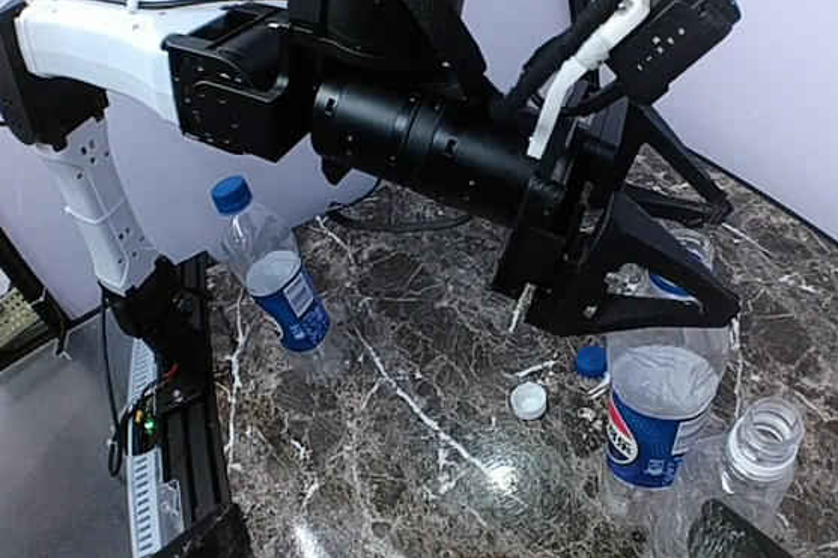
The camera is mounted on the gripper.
If a person looks straight into the lens, is the labelled bottle at (259, 244) on their left side relative to the white cap at (530, 399)?
no

After a left-right flip of the image, is the white cap at (530, 399) to the left or right of the labelled bottle at (259, 244)?
left

